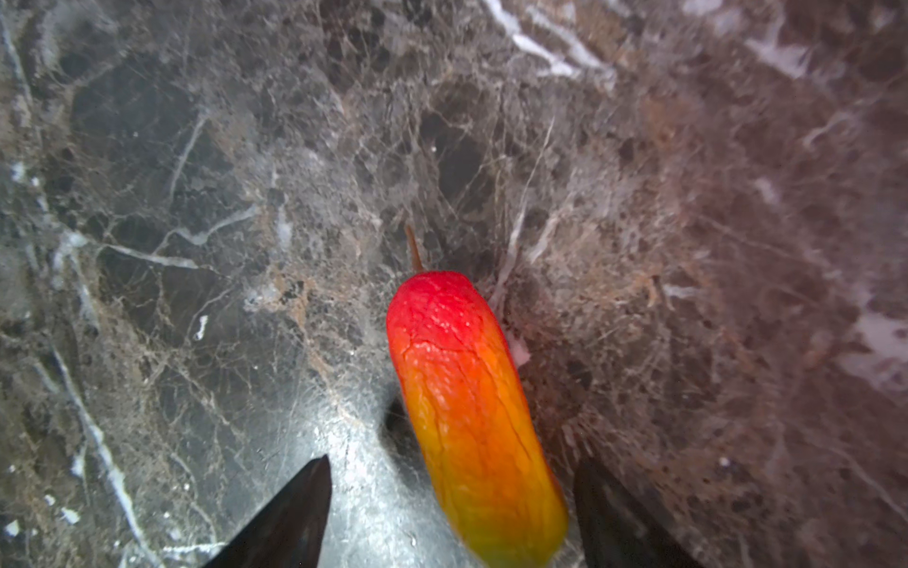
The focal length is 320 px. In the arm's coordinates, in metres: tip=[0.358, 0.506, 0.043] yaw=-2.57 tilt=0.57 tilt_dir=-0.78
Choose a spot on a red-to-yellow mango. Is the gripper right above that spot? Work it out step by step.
Red-to-yellow mango: pixel (467, 393)
Where the gripper would land: (447, 473)
Gap right in the image ≈ 0.008 m
Gap up in the image ≈ 0.025 m
Image right, in the arm's axes = (cos(yaw), sin(yaw)) = (cos(-2.57), sin(-2.57)) = (-0.841, -0.541)
Image up, in the arm's axes = (-sin(yaw), cos(yaw)) = (0.541, -0.841)
Move = gap right × image right + gap up × image up = 0.008 × (-0.841, -0.541) + 0.025 × (0.541, -0.841) = (0.007, -0.025) m
Target = tip + move = (0.358, 0.506) + (0.007, -0.025) = (0.365, 0.481) m
Distance to move = √(0.007² + (-0.025)²) = 0.026 m
Lined up (within 0.02 m)? 0.026 ≥ 0.02, so no
